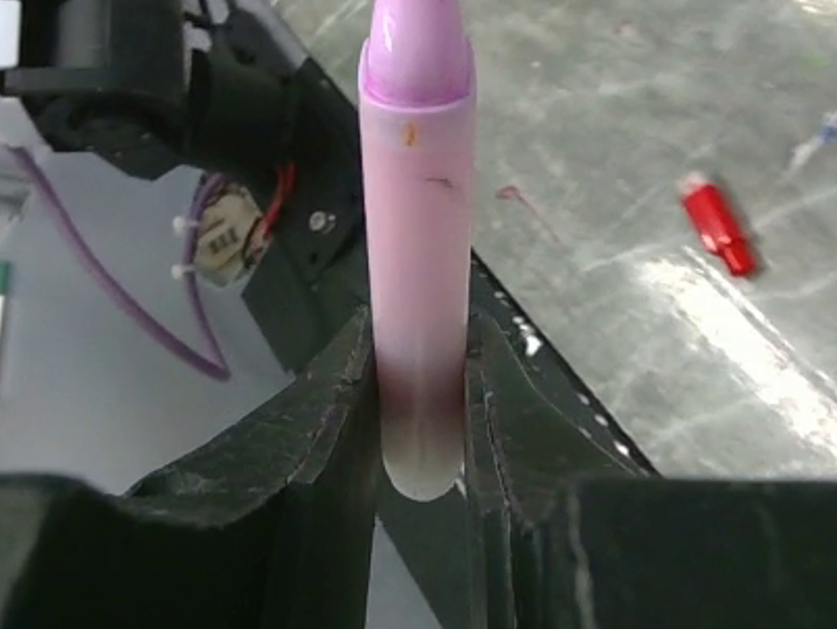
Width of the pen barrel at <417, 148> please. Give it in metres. 0.014m.
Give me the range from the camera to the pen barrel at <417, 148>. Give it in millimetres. 98mm.
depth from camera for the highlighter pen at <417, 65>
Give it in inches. 3.6in.
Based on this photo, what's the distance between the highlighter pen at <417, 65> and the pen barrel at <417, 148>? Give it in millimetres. 11mm.
